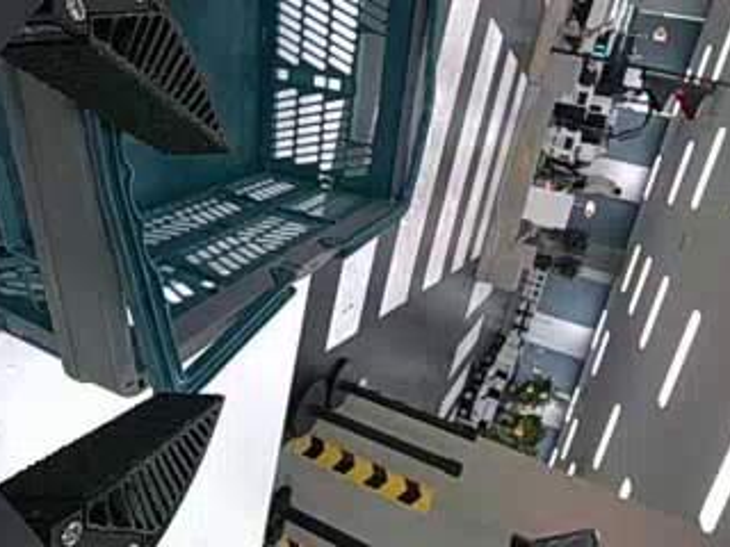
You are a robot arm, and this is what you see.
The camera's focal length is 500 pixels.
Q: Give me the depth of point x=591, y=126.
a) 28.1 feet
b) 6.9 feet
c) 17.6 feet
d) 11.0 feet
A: a
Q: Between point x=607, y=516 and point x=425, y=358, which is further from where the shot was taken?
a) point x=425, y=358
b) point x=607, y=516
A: a
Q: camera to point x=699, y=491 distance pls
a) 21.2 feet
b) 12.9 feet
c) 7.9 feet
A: b
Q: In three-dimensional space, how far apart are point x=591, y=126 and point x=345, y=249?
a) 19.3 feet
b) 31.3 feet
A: b
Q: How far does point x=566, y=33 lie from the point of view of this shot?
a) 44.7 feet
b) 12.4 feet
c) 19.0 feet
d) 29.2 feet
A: c
